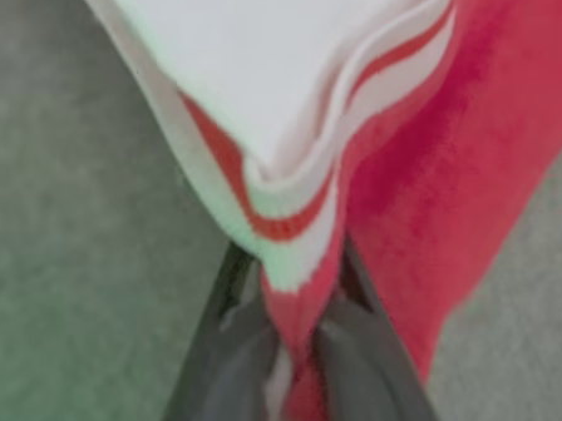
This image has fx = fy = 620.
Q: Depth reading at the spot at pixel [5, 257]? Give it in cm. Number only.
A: 11.2
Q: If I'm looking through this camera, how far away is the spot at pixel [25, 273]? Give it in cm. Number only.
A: 11.4
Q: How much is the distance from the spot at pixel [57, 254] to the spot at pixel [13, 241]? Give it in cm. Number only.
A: 0.8
